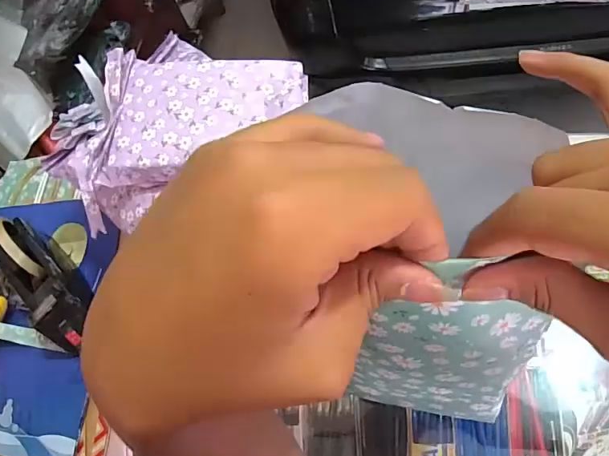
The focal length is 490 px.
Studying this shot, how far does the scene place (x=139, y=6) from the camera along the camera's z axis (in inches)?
61.59

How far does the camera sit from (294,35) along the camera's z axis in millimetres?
1295

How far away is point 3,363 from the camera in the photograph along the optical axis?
0.511 metres

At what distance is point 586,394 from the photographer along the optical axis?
50.8 cm

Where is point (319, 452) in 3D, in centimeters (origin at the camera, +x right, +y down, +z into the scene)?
(1.2, 28.9, 59.0)

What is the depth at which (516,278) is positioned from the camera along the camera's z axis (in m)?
0.158

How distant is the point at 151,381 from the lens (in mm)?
144

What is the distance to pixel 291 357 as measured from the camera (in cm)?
14.1

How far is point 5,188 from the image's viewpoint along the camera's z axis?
66.6cm

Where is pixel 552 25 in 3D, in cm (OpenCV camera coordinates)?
(88.0, -76.6, 153.6)

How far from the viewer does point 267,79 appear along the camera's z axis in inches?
14.29

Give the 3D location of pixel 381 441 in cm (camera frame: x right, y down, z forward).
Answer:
(8.9, 26.4, 56.4)
